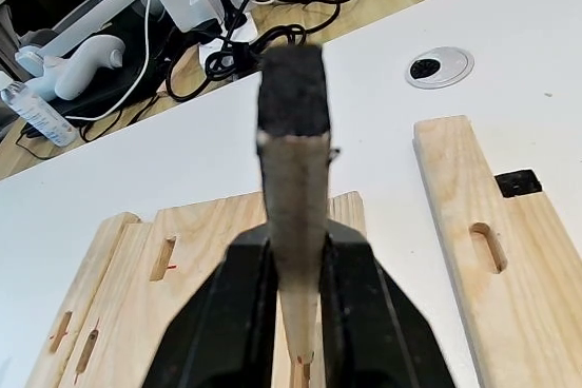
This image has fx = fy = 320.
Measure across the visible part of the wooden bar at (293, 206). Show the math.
Real span ≈ 1.3 cm
Opposite edges: (265, 206), (327, 206)
Apparent span = 327 - 265 = 62 px
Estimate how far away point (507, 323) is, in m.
0.152
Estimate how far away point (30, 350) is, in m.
0.277
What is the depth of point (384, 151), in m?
0.263
